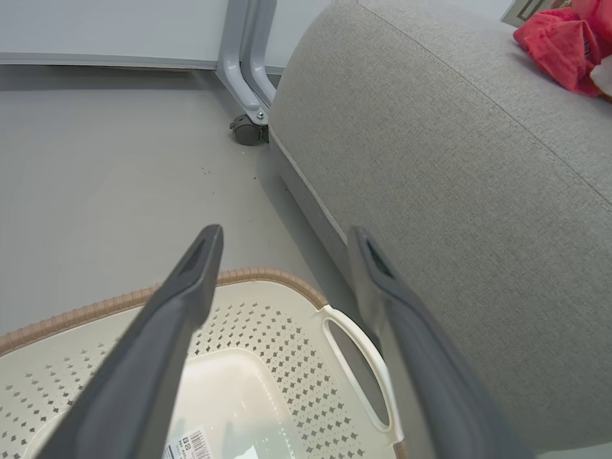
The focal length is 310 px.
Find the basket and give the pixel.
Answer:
(60, 319)

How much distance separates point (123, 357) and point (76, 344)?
0.722 ft

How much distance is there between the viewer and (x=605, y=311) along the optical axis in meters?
0.232

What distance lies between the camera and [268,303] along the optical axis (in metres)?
0.315

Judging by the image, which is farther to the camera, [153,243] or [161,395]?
[153,243]

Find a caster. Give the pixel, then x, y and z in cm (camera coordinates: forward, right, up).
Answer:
[249, 127], at (61.0, -11.1, 20.3)

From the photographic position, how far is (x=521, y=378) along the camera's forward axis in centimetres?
27.3

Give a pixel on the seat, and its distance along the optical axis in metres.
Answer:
(473, 191), 0.280 metres

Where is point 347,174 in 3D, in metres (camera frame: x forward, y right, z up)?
(0.380, 0.049, 0.065)

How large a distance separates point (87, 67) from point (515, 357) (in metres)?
0.815

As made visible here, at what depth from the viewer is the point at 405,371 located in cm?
6.6

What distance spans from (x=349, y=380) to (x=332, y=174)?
234 millimetres

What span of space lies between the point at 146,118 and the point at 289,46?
38.0 centimetres

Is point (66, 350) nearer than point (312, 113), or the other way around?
point (66, 350)

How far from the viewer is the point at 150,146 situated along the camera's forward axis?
526 millimetres

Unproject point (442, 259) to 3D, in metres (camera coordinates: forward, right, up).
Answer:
(0.306, 0.126, -0.028)

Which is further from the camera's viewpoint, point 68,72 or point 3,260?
point 68,72

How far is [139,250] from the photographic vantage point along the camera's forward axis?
0.409 meters

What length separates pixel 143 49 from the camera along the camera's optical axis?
54.4 cm

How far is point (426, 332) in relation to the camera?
0.071 meters
